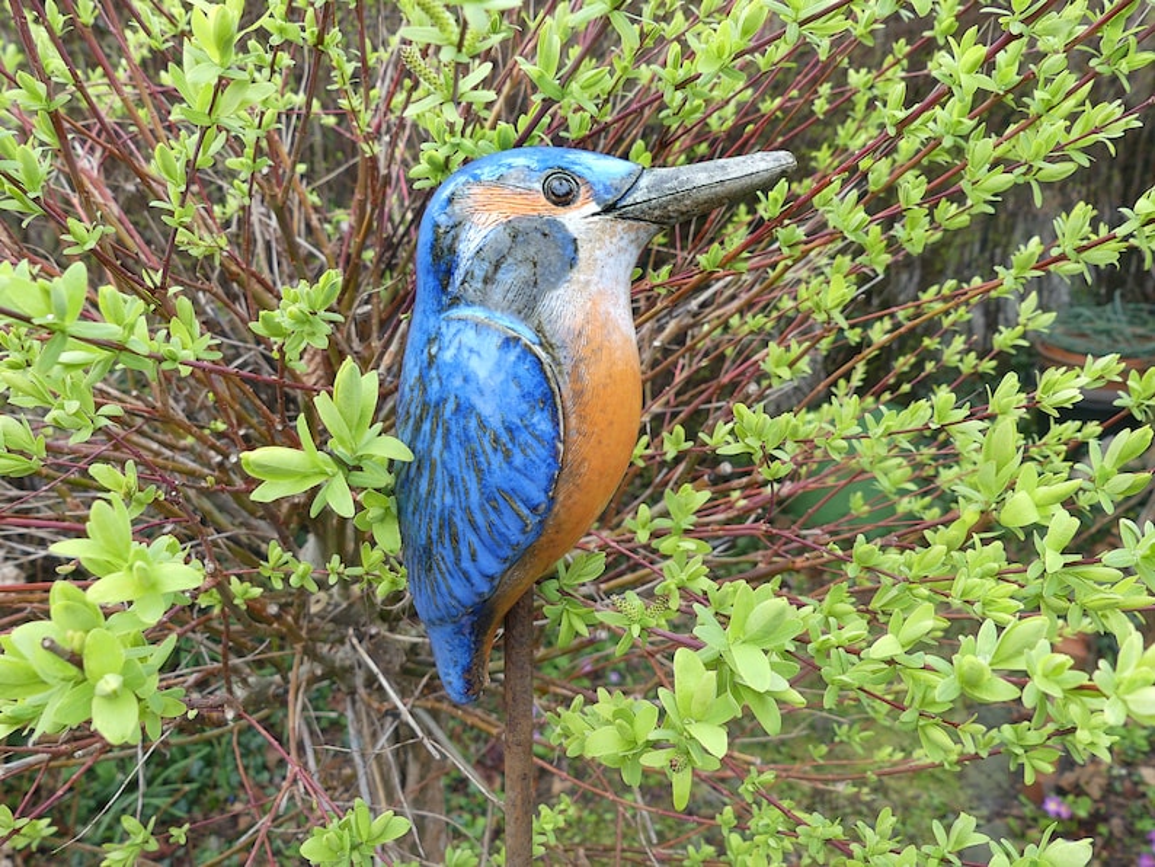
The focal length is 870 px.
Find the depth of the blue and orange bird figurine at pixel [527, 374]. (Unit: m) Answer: The depth is 0.300 meters.
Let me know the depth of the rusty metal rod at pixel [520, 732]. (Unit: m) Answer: Roughly 0.374 meters from the viewpoint.
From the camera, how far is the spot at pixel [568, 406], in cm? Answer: 30.4 centimeters, roughly.
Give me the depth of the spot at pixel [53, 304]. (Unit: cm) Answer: Somewhere near 25.2 centimeters.
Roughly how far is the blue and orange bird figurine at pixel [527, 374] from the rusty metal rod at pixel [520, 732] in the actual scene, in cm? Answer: Around 16.7 centimeters, point to point.
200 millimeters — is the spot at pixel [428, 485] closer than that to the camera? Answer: Nope
